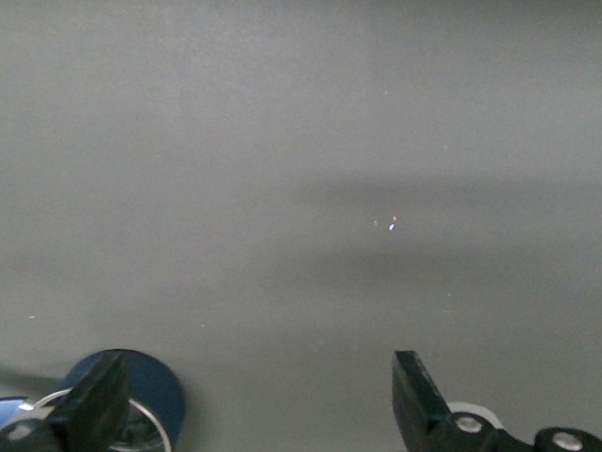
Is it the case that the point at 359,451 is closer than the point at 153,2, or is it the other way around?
the point at 153,2

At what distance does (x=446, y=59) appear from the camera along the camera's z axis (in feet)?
1.52

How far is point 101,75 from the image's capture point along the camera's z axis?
46.7 centimetres

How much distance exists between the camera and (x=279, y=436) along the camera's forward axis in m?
0.60

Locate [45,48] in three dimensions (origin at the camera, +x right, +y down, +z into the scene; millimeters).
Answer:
(-267, -185, 459)

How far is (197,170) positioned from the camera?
0.50 meters

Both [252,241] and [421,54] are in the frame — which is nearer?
[421,54]

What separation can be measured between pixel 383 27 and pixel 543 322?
390mm

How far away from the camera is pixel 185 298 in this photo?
0.54 meters

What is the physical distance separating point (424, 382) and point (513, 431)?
57.1 centimetres

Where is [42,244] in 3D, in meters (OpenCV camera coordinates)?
(-0.302, 0.022, 0.522)

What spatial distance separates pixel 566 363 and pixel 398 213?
28.9 centimetres

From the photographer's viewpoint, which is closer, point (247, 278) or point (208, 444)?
point (247, 278)

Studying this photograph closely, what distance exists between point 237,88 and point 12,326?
40.4cm

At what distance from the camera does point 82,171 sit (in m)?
0.50

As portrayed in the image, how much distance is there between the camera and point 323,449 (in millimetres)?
606

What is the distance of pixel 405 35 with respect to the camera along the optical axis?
0.46 m

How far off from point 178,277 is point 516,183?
0.40m

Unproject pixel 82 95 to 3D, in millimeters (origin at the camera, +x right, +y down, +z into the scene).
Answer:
(-233, -139, 473)

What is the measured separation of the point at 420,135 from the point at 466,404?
1.116 ft

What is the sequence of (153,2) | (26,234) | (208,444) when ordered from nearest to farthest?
(153,2) → (26,234) → (208,444)

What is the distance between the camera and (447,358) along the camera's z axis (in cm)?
56.6

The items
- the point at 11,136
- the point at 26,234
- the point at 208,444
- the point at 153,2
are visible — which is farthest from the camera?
the point at 208,444
